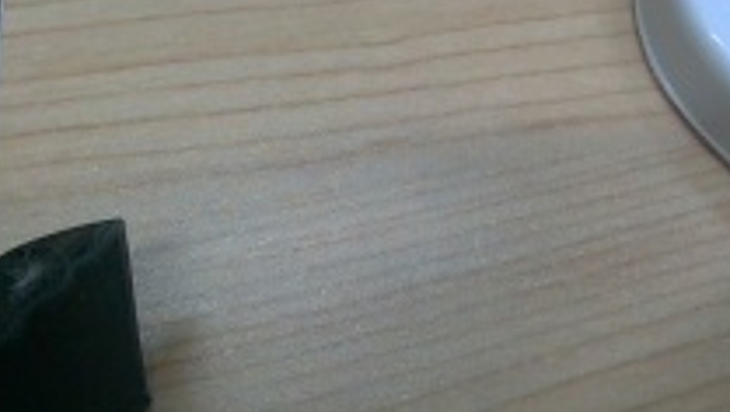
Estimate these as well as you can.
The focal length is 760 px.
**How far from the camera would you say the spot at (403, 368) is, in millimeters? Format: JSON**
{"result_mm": 100}

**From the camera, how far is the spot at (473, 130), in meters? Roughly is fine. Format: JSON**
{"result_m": 0.12}

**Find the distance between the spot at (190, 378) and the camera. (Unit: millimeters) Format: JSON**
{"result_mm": 102}

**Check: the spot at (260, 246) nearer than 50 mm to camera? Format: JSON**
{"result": false}

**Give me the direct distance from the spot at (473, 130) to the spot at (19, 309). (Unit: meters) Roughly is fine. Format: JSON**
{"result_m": 0.07}

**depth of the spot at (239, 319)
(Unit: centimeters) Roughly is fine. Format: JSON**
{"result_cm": 10}

